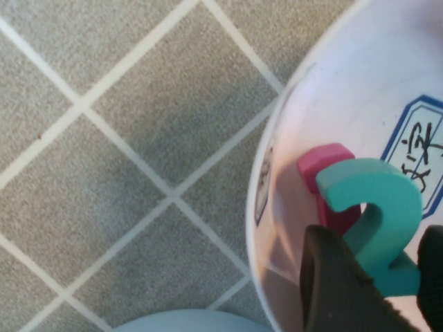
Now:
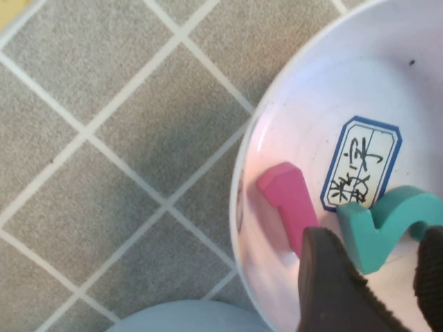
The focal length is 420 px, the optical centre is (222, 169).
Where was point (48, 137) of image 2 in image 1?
[37, 108]
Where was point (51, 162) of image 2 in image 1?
[39, 138]
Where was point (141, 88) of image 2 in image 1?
[150, 55]
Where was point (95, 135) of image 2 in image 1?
[92, 109]
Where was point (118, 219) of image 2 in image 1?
[114, 210]
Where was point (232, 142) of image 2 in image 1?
[254, 125]
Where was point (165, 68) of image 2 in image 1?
[180, 31]
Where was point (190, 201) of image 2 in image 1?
[201, 193]
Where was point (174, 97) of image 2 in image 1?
[188, 68]
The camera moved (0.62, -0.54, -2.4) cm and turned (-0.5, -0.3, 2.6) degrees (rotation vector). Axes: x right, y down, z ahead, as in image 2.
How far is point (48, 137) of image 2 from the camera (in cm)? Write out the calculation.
In image 1: (37, 108)
Lens distortion: small
Without the rotation = (37, 108) rotated by (0.5, 0.3, -2.6) degrees = (37, 113)
Disparity in y = 113 - 137 = -24 px
Pixels from centre = 113 - 169 = -56 px
Depth = (focal length * move down - pixels from centre * move ahead) / disparity = (420 * (-0.54) - (-56) * (-2.4)) / (-24) = (-226.8 - 134.4) / (-24) = -361.2 / (-24) = 15.0 cm
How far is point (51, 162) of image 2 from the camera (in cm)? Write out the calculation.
In image 1: (39, 138)
Lens distortion: small
Without the rotation = (39, 138) rotated by (0.5, 0.3, -2.6) degrees = (40, 143)
Disparity in y = 143 - 162 = -19 px
Pixels from centre = 143 - 169 = -26 px
Depth = (focal length * move down - pixels from centre * move ahead) / disparity = (420 * (-0.54) - (-26) * (-2.4)) / (-19) = (-226.8 - 62.4) / (-19) = -289.2 / (-19) = 15.2 cm
